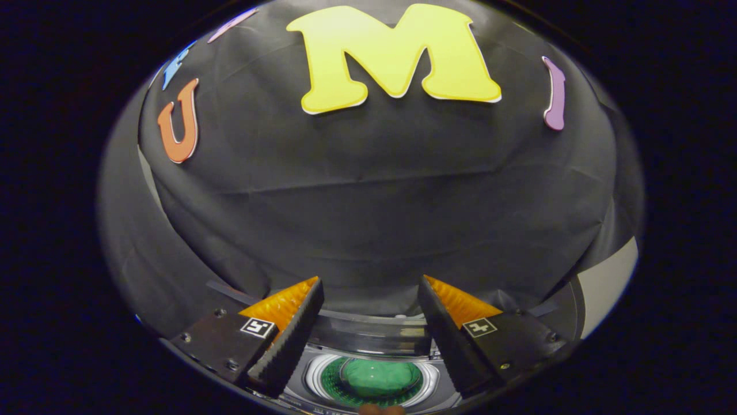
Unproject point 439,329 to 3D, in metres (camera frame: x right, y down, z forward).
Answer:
(0.040, 0.083, 0.085)

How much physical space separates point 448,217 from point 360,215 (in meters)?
0.221

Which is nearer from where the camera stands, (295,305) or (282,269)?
(295,305)

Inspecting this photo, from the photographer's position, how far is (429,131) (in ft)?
1.006

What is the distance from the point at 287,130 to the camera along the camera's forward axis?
12.38 inches

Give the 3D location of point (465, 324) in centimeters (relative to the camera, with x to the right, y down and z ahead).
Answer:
(4.8, 6.8, 6.9)

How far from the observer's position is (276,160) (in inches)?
14.22

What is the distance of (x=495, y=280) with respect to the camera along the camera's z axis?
0.628m

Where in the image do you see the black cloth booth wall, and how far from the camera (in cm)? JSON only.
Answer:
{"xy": [368, 219], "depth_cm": 45.5}

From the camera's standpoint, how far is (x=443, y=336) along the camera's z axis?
0.249ft

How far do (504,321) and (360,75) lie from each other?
39.5 cm

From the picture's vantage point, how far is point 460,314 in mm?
83

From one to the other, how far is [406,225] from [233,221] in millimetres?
566

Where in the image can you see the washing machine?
(368,353)

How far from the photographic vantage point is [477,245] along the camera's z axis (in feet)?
1.653

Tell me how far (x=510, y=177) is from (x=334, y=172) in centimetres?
41.2

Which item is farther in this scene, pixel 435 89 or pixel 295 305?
pixel 435 89

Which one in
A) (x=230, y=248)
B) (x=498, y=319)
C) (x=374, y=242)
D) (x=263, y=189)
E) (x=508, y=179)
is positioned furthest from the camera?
(x=230, y=248)

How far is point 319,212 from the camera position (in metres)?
0.452
